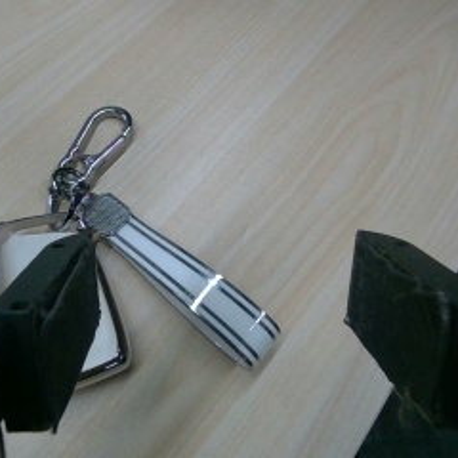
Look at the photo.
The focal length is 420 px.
Input: how long the striped grey strap at (239, 327) in real life
Give it in cm. Return JSON.
Output: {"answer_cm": 9.1}
Input: How wide does the hand have to open to take the striped grey strap at (239, 327) (cm)? Return JSON.
Output: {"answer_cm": 1.7}
Input: Estimate depth: the striped grey strap at (239, 327). Give it in cm. Return JSON.
Output: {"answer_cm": 14.3}
